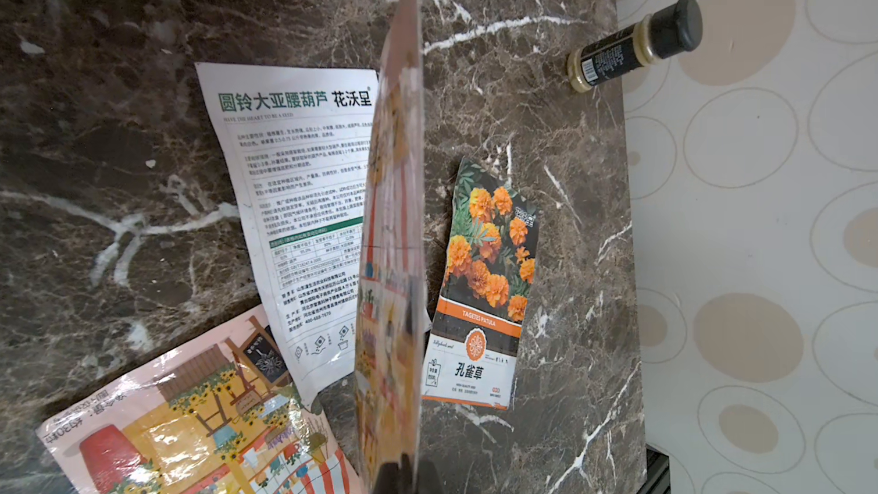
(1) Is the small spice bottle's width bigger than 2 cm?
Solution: Yes.
